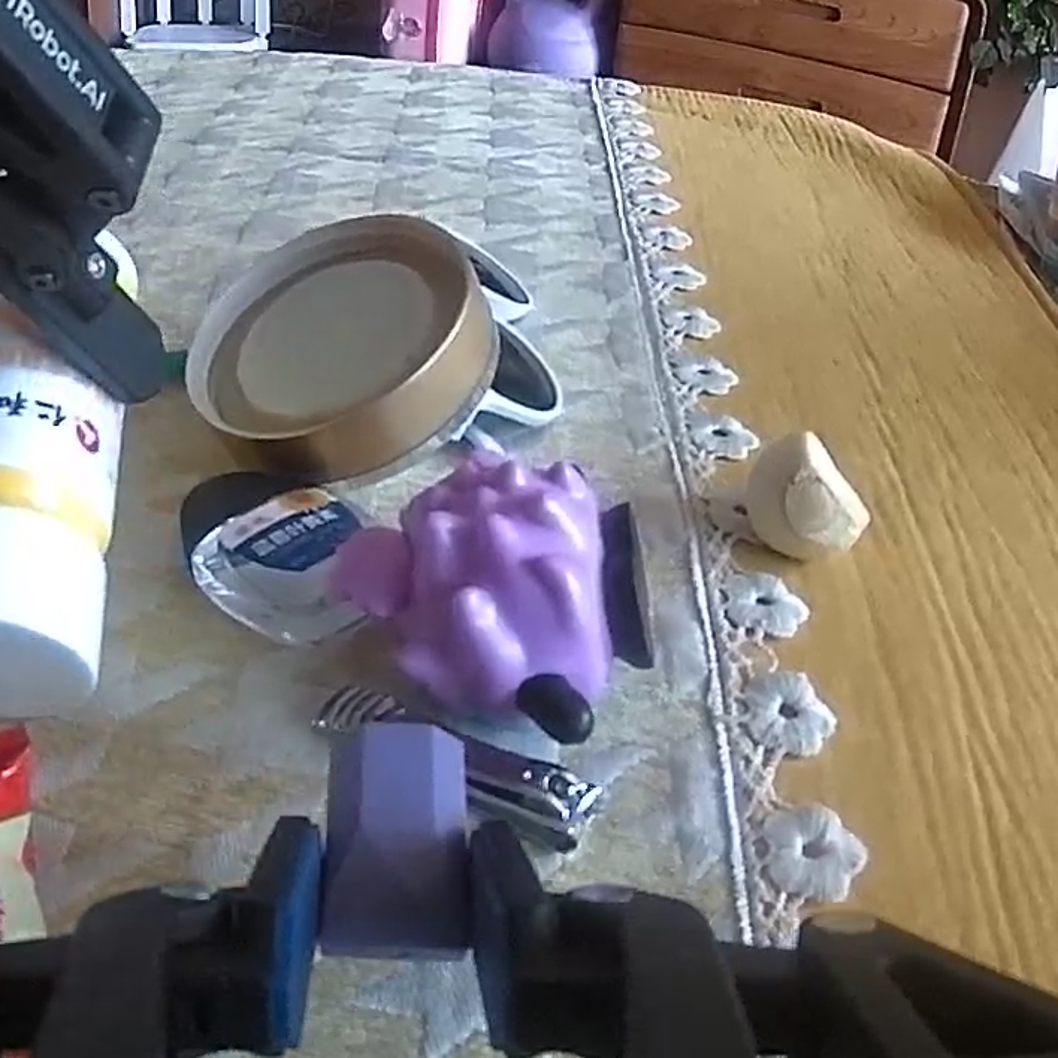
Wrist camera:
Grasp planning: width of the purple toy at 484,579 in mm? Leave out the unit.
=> 52
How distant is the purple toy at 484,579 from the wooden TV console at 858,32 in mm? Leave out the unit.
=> 1536
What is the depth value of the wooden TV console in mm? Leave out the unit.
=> 1350
